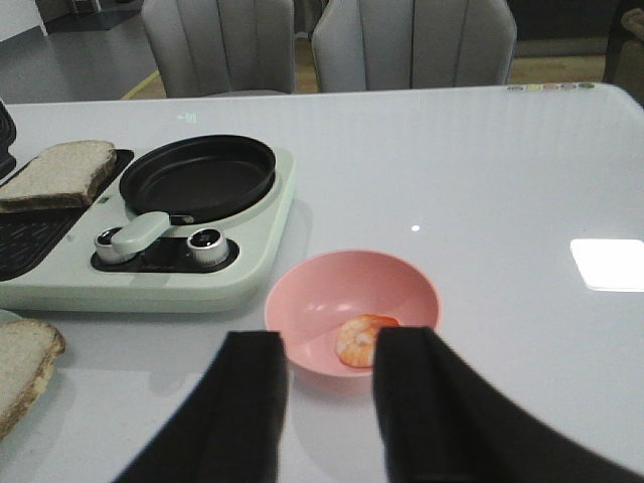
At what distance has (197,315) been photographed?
45.7cm

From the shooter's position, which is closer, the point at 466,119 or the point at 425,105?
the point at 466,119

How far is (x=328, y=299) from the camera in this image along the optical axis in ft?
1.375

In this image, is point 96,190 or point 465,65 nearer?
point 96,190

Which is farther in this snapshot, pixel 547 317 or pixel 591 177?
pixel 591 177

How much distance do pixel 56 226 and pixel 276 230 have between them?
0.733 feet

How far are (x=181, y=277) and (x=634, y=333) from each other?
1.206ft

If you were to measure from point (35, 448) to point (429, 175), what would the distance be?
0.491 m

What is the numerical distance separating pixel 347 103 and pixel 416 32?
53.5 centimetres

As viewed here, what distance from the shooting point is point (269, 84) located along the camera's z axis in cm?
176.7

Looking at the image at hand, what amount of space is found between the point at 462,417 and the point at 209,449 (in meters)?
0.040

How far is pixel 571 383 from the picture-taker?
1.197 ft

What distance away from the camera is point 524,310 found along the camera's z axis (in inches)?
16.78

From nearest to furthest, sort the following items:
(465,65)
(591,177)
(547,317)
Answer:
(547,317) → (591,177) → (465,65)

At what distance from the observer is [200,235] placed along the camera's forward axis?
42.5cm

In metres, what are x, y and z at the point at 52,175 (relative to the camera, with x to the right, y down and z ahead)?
(-0.292, -0.060, 0.548)

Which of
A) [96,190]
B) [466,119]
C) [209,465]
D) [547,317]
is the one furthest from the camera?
[466,119]

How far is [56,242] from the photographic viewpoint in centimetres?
47.8

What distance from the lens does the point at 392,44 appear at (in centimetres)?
127.5

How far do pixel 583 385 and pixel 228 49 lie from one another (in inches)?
65.12

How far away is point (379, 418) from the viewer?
0.098 metres

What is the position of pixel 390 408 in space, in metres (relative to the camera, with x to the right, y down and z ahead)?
(0.013, 0.032, 0.090)

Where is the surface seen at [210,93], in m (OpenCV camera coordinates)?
(-0.392, -0.494, 1.794)
